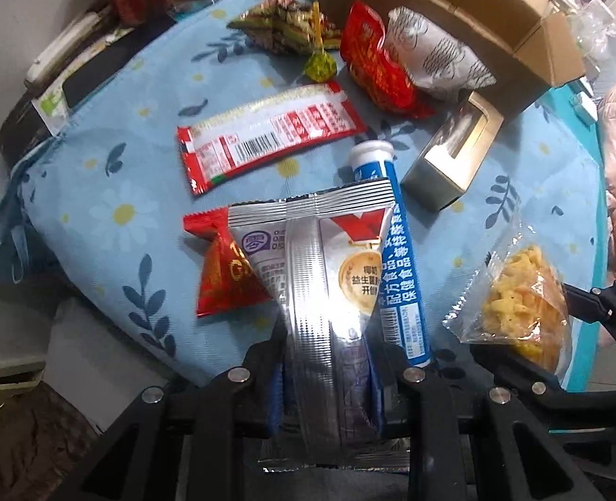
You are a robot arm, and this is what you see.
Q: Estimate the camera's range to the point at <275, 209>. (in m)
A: About 0.11 m.
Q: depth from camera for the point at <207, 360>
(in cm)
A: 16 cm from the camera.
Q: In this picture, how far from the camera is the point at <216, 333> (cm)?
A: Looks like 17 cm.
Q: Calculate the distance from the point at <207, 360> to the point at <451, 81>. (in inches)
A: Roughly 10 in.
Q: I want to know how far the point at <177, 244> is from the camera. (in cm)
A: 17 cm from the camera.
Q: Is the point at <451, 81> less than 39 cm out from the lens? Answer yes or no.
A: Yes.
